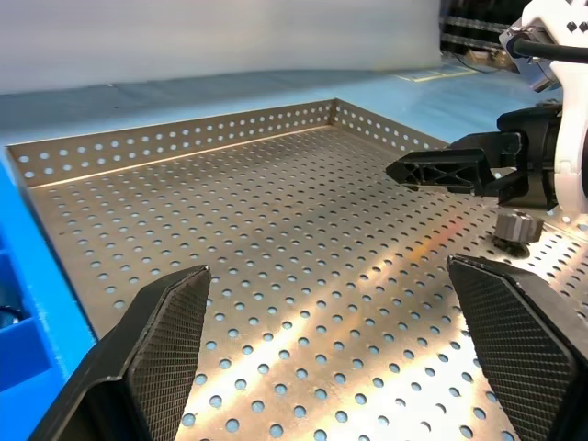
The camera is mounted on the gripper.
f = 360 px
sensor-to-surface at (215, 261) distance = 11 inches.
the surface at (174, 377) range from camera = 3 inches.
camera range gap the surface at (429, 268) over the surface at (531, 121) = 3 inches.
